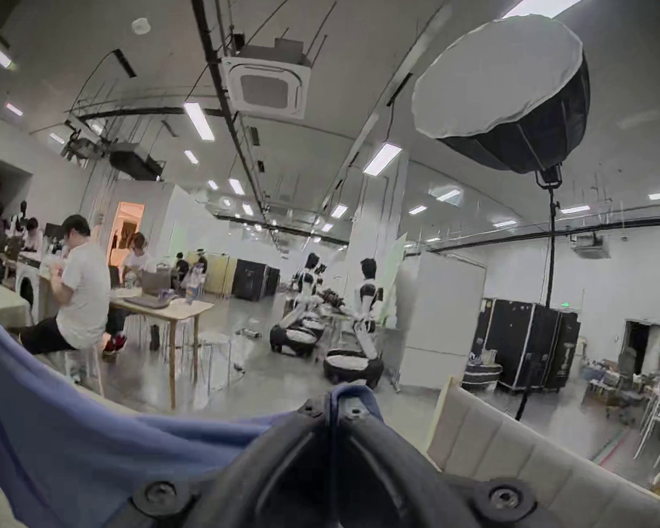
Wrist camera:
Prompt: Need depth of the spot at (x=219, y=155) from the camera. Tell me briefly.
Response: 6.73 metres.

Prompt: Judge whether the spot at (x=507, y=248) lies more than 10 metres away from the camera. (yes/no)
Response: no

Prompt: Depth-wise, which is further back, the spot at (x=295, y=364) or the spot at (x=168, y=302)? Tell me briefly.
Response: The spot at (x=295, y=364) is further.

Prompt: How far does the camera sit from the spot at (x=449, y=230)? Tell me briefly.
Response: Approximately 8.12 metres.

Prompt: How much extra distance from the camera does the spot at (x=529, y=184) have compared with the spot at (x=257, y=361)? Tell me briefly.
Response: Close to 1.95 metres.

Prompt: Based on this photo, what's the distance between the spot at (x=449, y=230) and the spot at (x=257, y=361)? Tell me briefly.
Response: It's about 7.84 metres.

Prompt: How far is the spot at (x=168, y=302) from the spot at (x=507, y=248)? Tell me briefly.
Response: roughly 8.12 metres

